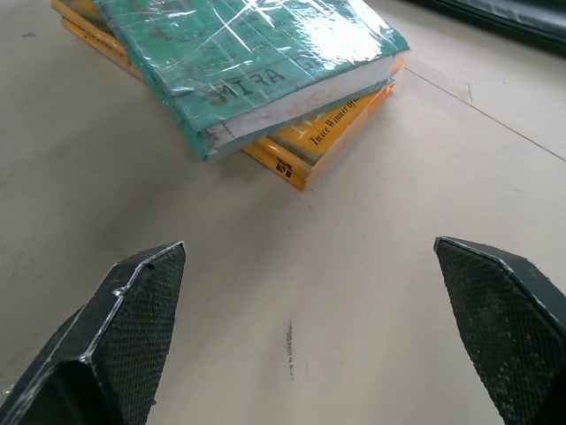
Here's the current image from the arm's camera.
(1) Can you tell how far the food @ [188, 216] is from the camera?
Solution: I can't see the food here.
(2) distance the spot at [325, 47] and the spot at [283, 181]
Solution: approximately 8.9 cm
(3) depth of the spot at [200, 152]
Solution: approximately 18.2 cm
